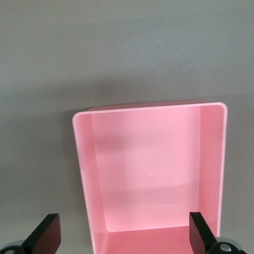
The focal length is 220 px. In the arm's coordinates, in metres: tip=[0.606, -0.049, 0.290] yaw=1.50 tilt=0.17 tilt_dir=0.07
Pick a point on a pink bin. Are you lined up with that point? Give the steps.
Pink bin: pixel (150, 170)
Where the gripper would land: (128, 125)
Error right in the image ≈ 0.044 m
Error up in the image ≈ -0.100 m
Image right, in the arm's axes = (cos(yaw), sin(yaw)) = (cos(1.50), sin(1.50)) = (0.071, 0.997)
Image up, in the arm's axes = (-sin(yaw), cos(yaw)) = (-0.997, 0.071)
Move = error right * image right + error up * image up = 0.044 * (0.071, 0.997) + (-0.100) * (-0.997, 0.071) = (0.103, 0.037) m
New position = tip + move = (0.606, -0.049) + (0.103, 0.037) = (0.709, -0.012) m
Length of the move = sqrt(0.103^2 + 0.037^2) = 0.109 m
Lined up (within 0.02 m)? 0.109 >= 0.02, so no
